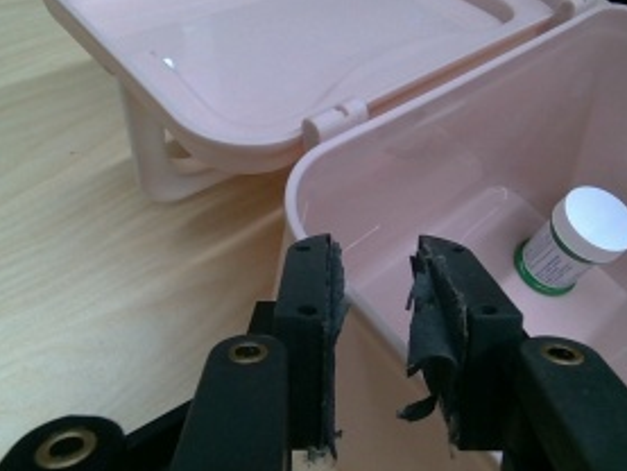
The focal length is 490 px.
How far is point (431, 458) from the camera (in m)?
0.126
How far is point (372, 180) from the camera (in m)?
0.184
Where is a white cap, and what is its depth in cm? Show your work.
Position in the image: (594, 223)
Opposite edges: (565, 197), (621, 253)
Span in the image = √((621 − 565)² + (253 − 197)²) = 79 px
Actual span ≈ 3.8 cm
Distance = focal length × actual span ÷ span in the image = 490 × 3.8 ÷ 79 = 23.6 cm
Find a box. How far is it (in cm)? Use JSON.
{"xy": [453, 100], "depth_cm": 17.6}
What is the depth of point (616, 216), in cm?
25.1
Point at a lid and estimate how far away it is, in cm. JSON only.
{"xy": [243, 55], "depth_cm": 21.0}
